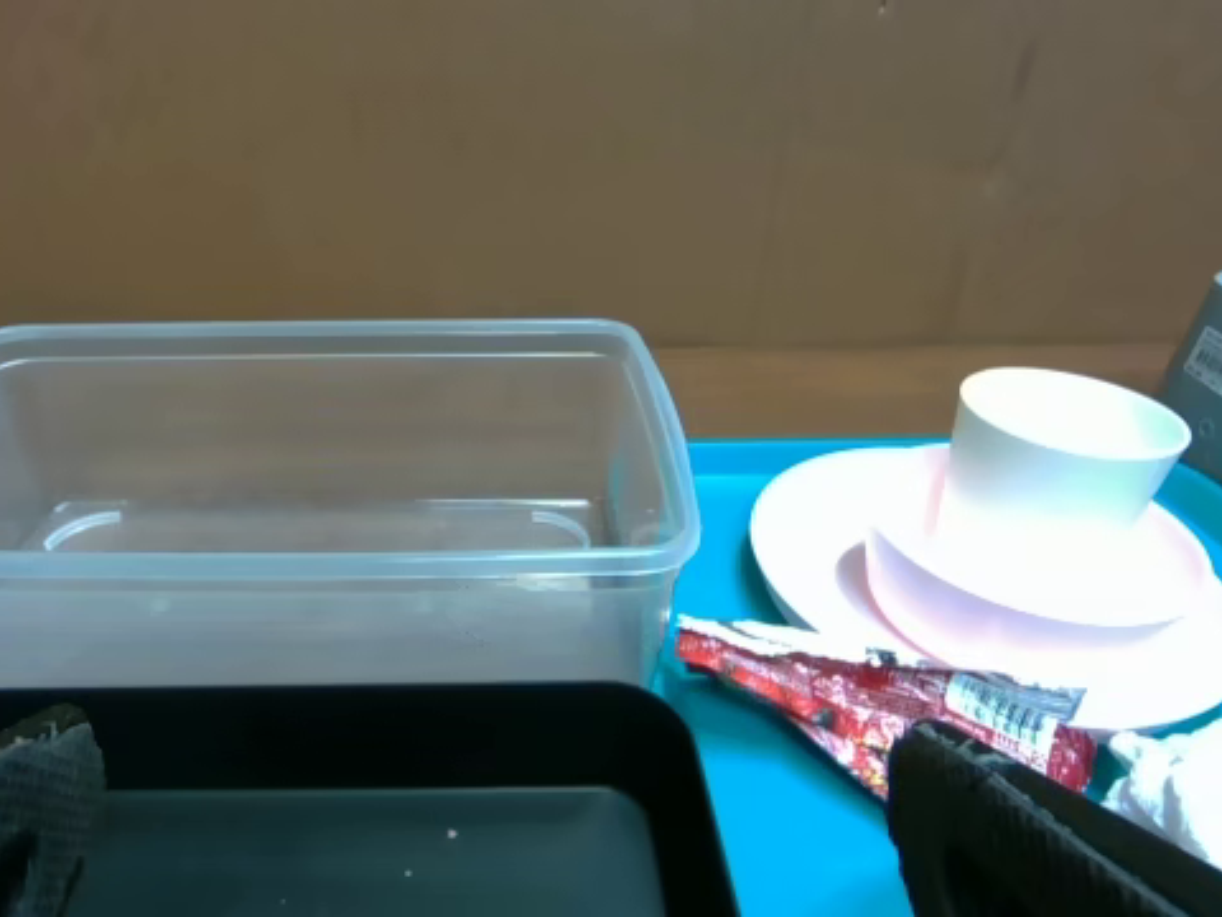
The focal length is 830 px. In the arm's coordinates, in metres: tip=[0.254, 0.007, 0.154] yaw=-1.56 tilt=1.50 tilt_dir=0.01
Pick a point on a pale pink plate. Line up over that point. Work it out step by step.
Pale pink plate: at (1167, 676)
Going straight down, the gripper lands: below the image
Gap right in the image ≈ 0.235 m
Gap up in the image ≈ 0.147 m
Image right, in the arm's axes = (cos(yaw), sin(yaw)) = (cos(-1.56), sin(-1.56)) = (0.011, -1.000)
Image up, in the arm's axes = (-sin(yaw), cos(yaw)) = (1.000, 0.011)
Move = gap right × image right + gap up × image up = 0.235 × (0.011, -1.000) + 0.147 × (1.000, 0.011) = (0.150, -0.233) m
Target = tip + move = (0.254, 0.007) + (0.150, -0.233) = (0.404, -0.226) m
Length of the move = √(0.150² + (-0.233)²) = 0.277 m
Lined up already (within 0.02 m)? 0.277 ≥ 0.02, so no
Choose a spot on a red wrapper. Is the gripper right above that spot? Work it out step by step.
Red wrapper: at (849, 691)
Going straight down, the gripper lands: below the image
Gap right in the image ≈ 0.119 m
Gap up in the image ≈ 0.139 m
Image right, in the arm's axes = (cos(yaw), sin(yaw)) = (cos(-1.56), sin(-1.56)) = (0.011, -1.000)
Image up, in the arm's axes = (-sin(yaw), cos(yaw)) = (1.000, 0.011)
Move = gap right × image right + gap up × image up = 0.119 × (0.011, -1.000) + 0.139 × (1.000, 0.011) = (0.140, -0.117) m
Target = tip + move = (0.254, 0.007) + (0.140, -0.117) = (0.394, -0.110) m
Length of the move = √(0.140² + (-0.117)²) = 0.182 m
Lined up (within 0.02 m)? 0.182 ≥ 0.02, so no
